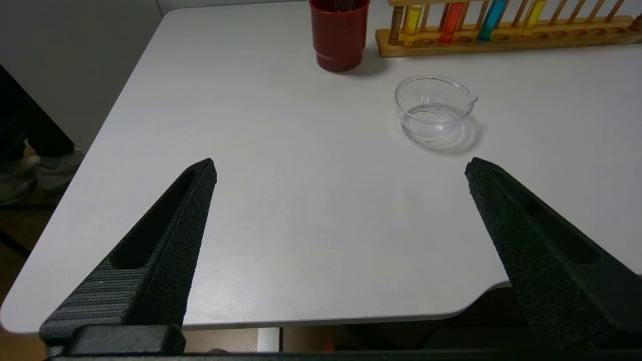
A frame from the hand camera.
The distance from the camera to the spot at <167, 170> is 38 cm.
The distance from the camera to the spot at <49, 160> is 142 cm.
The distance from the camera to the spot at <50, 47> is 74 cm.
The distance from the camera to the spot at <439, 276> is 28 cm.
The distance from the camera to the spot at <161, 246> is 8 cm.
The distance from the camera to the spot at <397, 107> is 39 cm.
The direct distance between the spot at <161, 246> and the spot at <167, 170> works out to 33 cm.
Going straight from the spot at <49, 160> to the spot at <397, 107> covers 165 cm.
